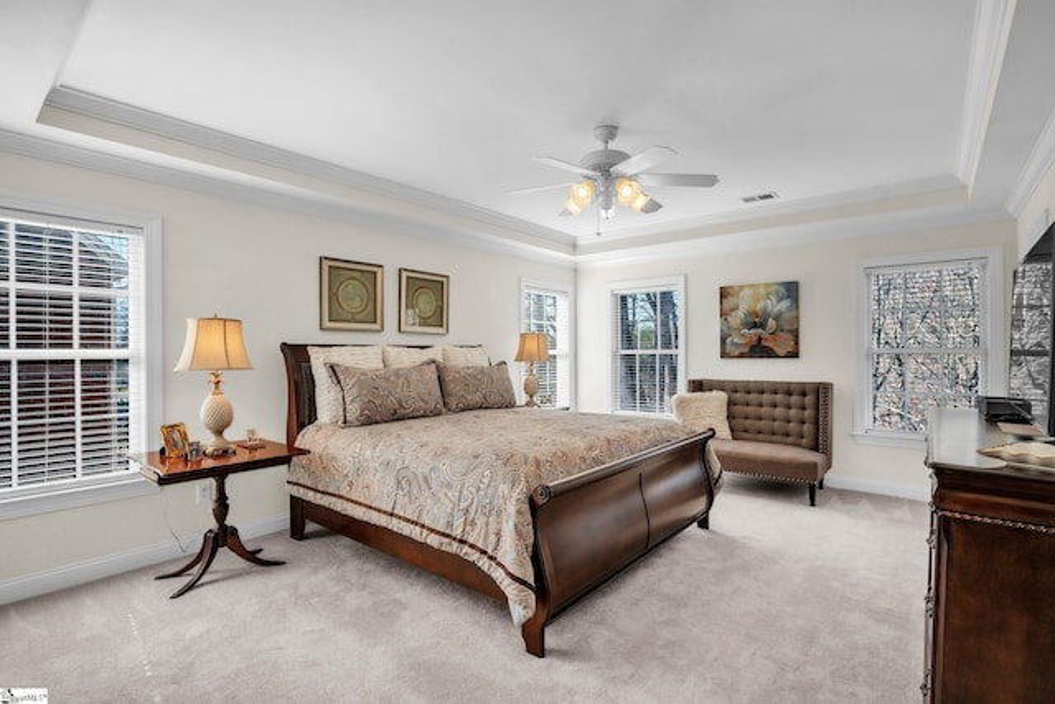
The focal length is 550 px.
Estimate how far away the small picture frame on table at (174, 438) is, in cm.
296.9
